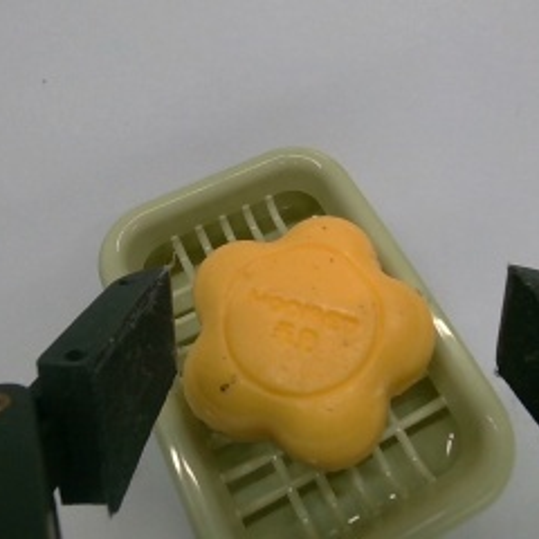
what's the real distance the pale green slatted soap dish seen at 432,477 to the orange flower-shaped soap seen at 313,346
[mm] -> Looks like 55 mm.
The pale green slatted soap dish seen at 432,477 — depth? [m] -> That's 0.135 m.
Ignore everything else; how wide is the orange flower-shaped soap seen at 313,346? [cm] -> 6.2 cm, roughly.
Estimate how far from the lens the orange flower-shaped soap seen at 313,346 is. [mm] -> Close to 116 mm.
